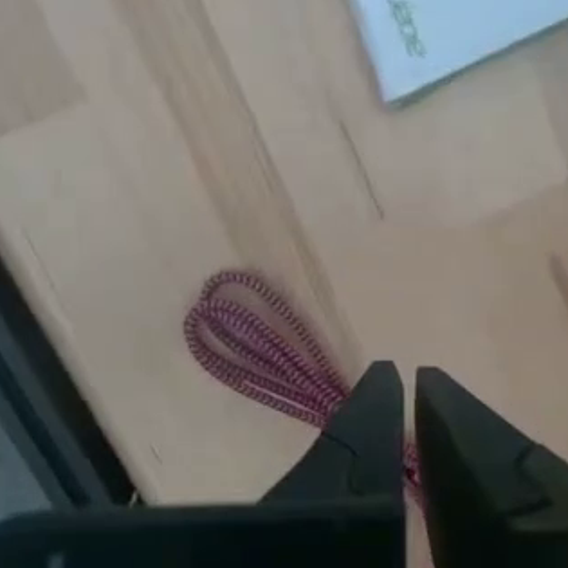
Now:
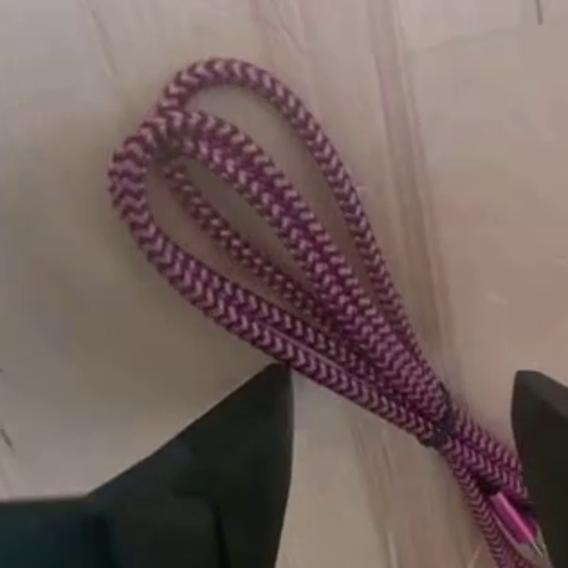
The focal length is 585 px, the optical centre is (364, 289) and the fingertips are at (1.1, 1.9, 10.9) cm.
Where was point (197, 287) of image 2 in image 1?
[225, 374]
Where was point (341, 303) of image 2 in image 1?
[301, 380]
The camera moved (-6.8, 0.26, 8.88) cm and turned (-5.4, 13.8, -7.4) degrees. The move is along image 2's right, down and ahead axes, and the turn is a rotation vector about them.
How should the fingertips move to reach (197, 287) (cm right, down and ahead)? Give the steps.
In image 1: (225, 374)
Lens distortion: small
Without the rotation = (225, 374) rotated by (5.4, -13.8, 7.4) degrees = (59, 294)
Parallax in x = 59 - 197 = -138 px
Pixels from centre = 59 - 364 = -305 px
Depth = (focal length * move right - pixels from centre * move ahead) / parallax = (585 * (-6.8) - (-305) * 8.88) / (-138) = (-3978 - (-2708.4)) / (-138) = -1269.6 / (-138) = 9.2 cm
Right of the camera = (x - centre x) * depth / focal length = (197 - 364) * 9.2 / 585 = -2.6 cm
Down from the camera = (y - centre y) * depth / focal length = (287 - 289) * 9.2 / 585 = 0.0 cm
From the fingertips = (right, down, depth) - fingertips = (-2.6, 0.0, 9.2) - (1.1, 1.9, 10.9) = (-3.7, -1.9, -1.7) cm
Is that point where the fingertips would close? no
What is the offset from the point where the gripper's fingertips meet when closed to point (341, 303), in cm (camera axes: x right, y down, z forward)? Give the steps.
In image 1: (301, 380)
Lens distortion: small
Without the rotation = (301, 380) rotated by (5.4, -13.8, 7.4) degrees = (145, 309)
Parallax in x = 145 - 341 = -196 px
Pixels from centre = 145 - 364 = -219 px
Depth = (focal length * move right - pixels from centre * move ahead) / parallax = (585 * (-6.8) - (-219) * 8.88) / (-196) = (-3978 - (-1944.72)) / (-196) = -2033.28 / (-196) = 10.4 cm
Right of the camera = (x - centre x) * depth / focal length = (341 - 364) * 10.4 / 585 = -0.4 cm
Down from the camera = (y - centre y) * depth / focal length = (303 - 289) * 10.4 / 585 = 0.2 cm
From the fingertips = (right, down, depth) - fingertips = (-0.4, 0.2, 10.4) - (1.1, 1.9, 10.9) = (-1.5, -1.7, -0.5) cm
Is that point where the fingertips would close? maybe
